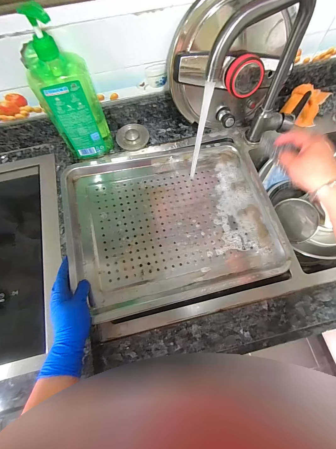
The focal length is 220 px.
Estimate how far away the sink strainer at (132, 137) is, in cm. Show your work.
Edges: (115, 137), (149, 137)
Physical span ≈ 8.9 cm
Apparent span = 149 − 115 = 34 px
Distance from the camera = focal length × physical span / apparent span = 220 × 8.9 / 34 = 57.6 cm
